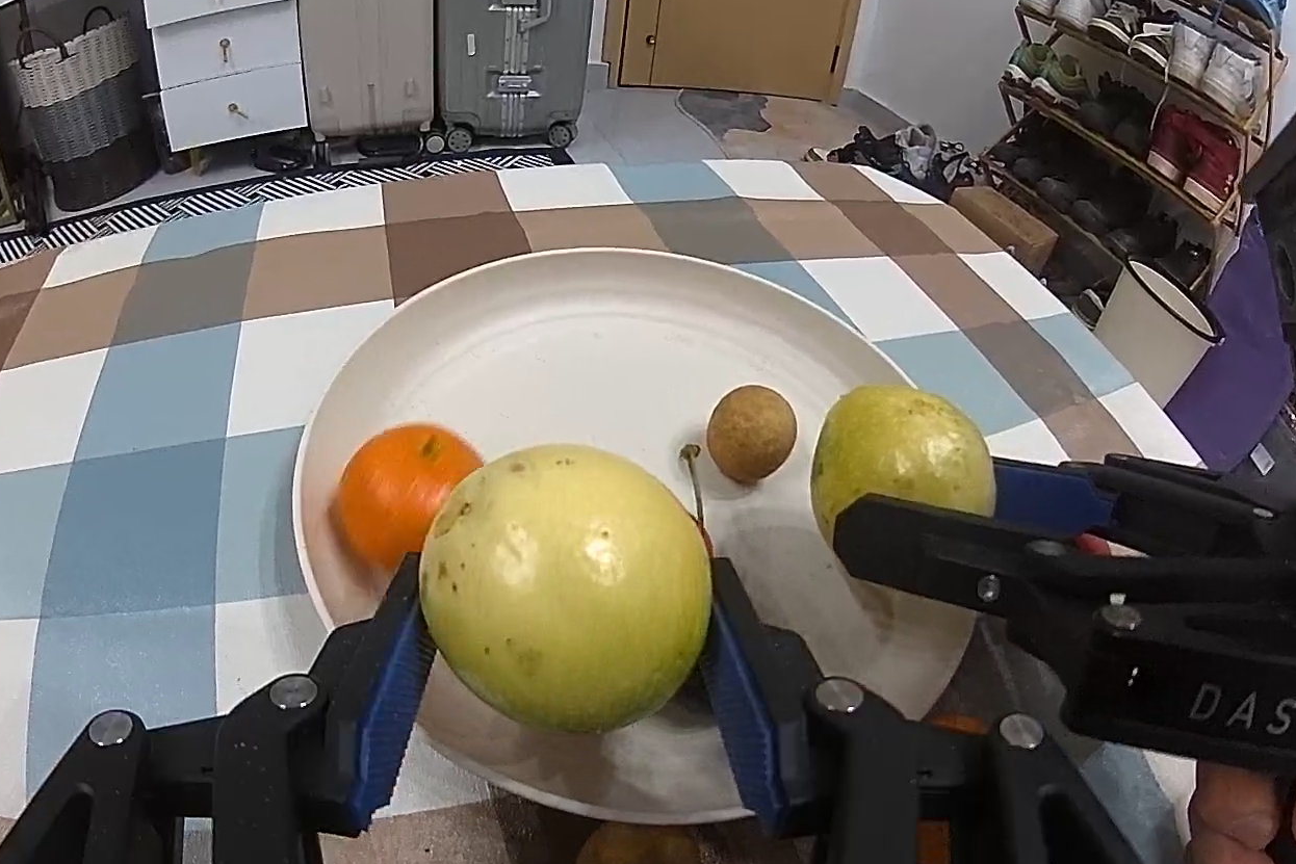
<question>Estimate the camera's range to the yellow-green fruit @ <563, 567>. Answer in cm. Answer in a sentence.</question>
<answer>From where the picture was taken, the yellow-green fruit @ <563, 567> is about 8.4 centimetres away.</answer>
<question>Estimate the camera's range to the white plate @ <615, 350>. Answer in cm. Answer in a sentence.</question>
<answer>From where the picture was taken, the white plate @ <615, 350> is about 26.9 centimetres away.</answer>
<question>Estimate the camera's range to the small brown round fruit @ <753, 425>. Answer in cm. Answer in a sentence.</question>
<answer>From where the picture was taken, the small brown round fruit @ <753, 425> is about 21.7 centimetres away.</answer>
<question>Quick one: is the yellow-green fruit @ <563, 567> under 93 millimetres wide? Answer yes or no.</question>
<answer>yes</answer>
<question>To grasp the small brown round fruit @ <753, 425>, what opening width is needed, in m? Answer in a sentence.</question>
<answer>The real width of the small brown round fruit @ <753, 425> is roughly 0.034 metres.</answer>
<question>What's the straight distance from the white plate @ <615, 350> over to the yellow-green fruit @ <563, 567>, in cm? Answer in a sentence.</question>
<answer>As the crow flies, the white plate @ <615, 350> to the yellow-green fruit @ <563, 567> is 19.1 centimetres.</answer>
